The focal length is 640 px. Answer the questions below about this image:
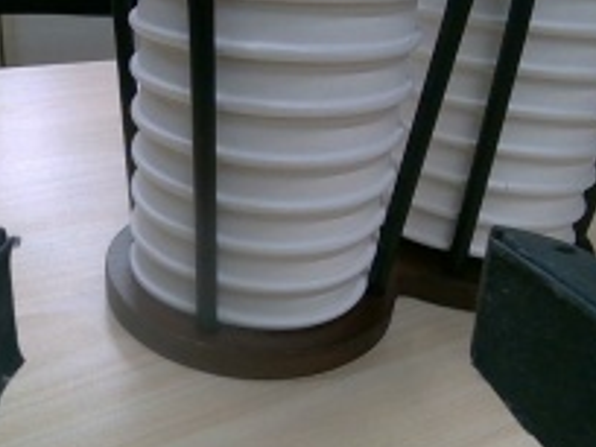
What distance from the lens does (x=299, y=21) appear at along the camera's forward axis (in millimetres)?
158

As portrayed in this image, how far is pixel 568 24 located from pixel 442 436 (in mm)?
133

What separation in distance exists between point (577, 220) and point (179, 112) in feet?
0.53

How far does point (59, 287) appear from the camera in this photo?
22.6 cm

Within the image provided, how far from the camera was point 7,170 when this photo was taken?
0.31 m

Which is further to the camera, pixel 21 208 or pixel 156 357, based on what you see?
pixel 21 208

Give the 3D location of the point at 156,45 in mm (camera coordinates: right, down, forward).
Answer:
(-39, -50, 172)

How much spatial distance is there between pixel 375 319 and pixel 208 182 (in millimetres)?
81

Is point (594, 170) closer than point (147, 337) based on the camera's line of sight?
No

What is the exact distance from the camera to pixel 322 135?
0.17 m

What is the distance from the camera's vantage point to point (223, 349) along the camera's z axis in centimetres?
19.4

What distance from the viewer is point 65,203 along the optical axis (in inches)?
11.26

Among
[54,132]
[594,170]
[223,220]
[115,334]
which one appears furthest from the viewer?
[54,132]

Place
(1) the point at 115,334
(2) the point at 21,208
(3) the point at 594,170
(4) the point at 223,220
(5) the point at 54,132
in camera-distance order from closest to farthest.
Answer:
(4) the point at 223,220 → (1) the point at 115,334 → (3) the point at 594,170 → (2) the point at 21,208 → (5) the point at 54,132

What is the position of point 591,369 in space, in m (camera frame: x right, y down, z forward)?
(0.034, 0.017, 0.082)

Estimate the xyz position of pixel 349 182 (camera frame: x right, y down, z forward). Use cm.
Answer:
(1.4, -1.2, 18.8)

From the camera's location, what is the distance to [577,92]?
22.8cm

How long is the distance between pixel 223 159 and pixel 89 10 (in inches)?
36.36

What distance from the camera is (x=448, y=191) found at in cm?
24.2

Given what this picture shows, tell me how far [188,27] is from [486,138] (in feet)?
0.37

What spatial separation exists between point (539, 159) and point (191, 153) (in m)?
0.12

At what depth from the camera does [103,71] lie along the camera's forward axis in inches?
19.67
